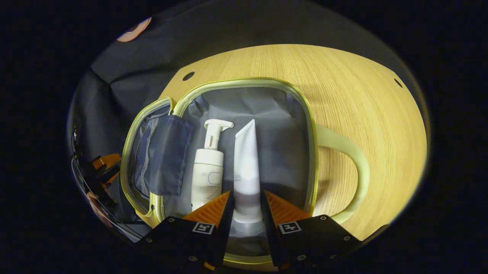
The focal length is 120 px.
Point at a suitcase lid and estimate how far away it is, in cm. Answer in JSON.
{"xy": [160, 160], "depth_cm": 16.9}
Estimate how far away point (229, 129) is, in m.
0.217
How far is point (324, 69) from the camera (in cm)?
20.6
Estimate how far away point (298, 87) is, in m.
0.212
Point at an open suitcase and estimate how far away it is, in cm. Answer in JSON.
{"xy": [244, 84], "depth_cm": 17.4}
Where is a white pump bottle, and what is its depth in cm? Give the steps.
Position in the image: (209, 167)
Edges: (193, 162), (223, 168)
Size in pixels = √((223 − 193)² + (168 − 162)²) = 31 px
Physical size ≈ 4.5 cm
Depth = focal length × physical size / size in pixels = 120 × 4.5 / 31 = 17.4 cm
